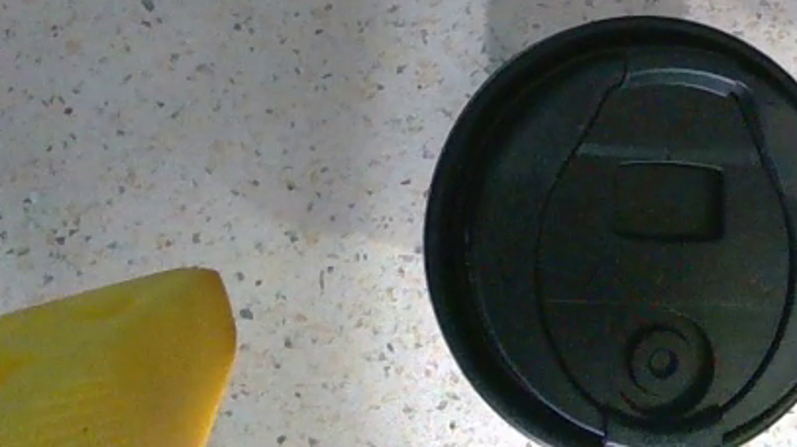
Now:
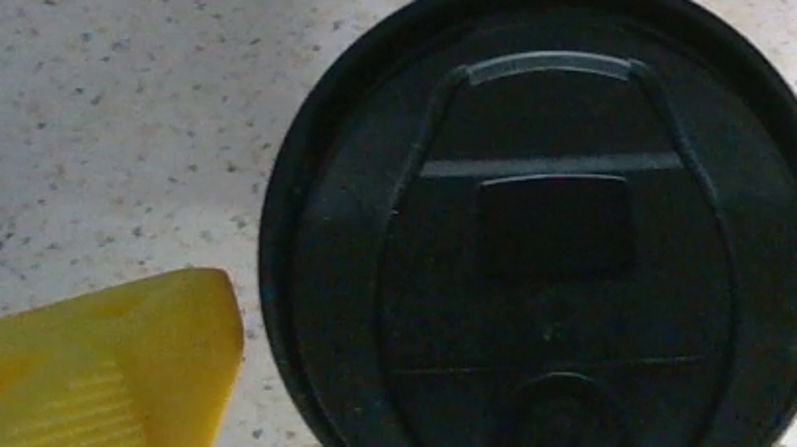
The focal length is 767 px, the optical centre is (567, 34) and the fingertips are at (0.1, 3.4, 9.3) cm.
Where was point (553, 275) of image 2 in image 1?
[670, 233]
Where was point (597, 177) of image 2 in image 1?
[702, 166]
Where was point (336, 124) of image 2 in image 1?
[518, 109]
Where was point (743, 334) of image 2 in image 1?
out of view
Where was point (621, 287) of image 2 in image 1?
[712, 250]
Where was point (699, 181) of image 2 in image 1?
[773, 175]
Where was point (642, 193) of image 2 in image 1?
[733, 181]
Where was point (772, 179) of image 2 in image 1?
out of view
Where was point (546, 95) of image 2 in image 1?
[672, 102]
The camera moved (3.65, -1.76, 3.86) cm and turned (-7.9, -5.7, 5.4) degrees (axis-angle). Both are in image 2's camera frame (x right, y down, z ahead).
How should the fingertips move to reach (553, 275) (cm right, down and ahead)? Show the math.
In image 1: (670, 233)
Lens distortion: small
With the camera's turn undone = (670, 233) rotated by (7.9, 5.7, -5.4) degrees = (759, 112)
Parallax in x = 759 - 553 = 206 px
Pixels from centre = 759 - 567 = 192 px
Depth = (focal length * move right - pixels from centre * move ahead) / parallax = (767 * 3.65 - 192 * 3.86) / 206 = (2799.55 - 741.12) / 206 = 2058.43 / 206 = 10.0 cm
Right of the camera = (x - centre x) * depth / focal length = (553 - 567) * 10.0 / 767 = -0.2 cm
Down from the camera = (y - centre y) * depth / focal length = (275 - 34) * 10.0 / 767 = 3.1 cm
From the fingertips = (right, down, depth) - fingertips = (-0.2, 3.1, 10.0) - (0.1, 3.4, 9.3) = (-0.3, -0.3, 0.7) cm
Would the fingertips close on that exact spot? maybe
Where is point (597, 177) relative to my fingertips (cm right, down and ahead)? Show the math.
In image 1: (702, 166)
Lens distortion: small
With the camera's turn undone = (702, 166) rotated by (7.9, 5.7, -5.4) degrees = (787, 44)
Parallax in x = 787 - 597 = 190 px
Pixels from centre = 787 - 567 = 220 px
Depth = (focal length * move right - pixels from centre * move ahead) / parallax = (767 * 3.65 - 220 * 3.86) / 190 = (2799.55 - 849.2) / 190 = 1950.35 / 190 = 10.3 cm
Right of the camera = (x - centre x) * depth / focal length = (597 - 567) * 10.3 / 767 = 0.4 cm
Down from the camera = (y - centre y) * depth / focal length = (177 - 34) * 10.3 / 767 = 1.9 cm
From the fingertips = (right, down, depth) - fingertips = (0.4, 1.9, 10.3) - (0.1, 3.4, 9.3) = (0.3, -1.5, 1.0) cm
Would the fingertips close on that exact spot? no
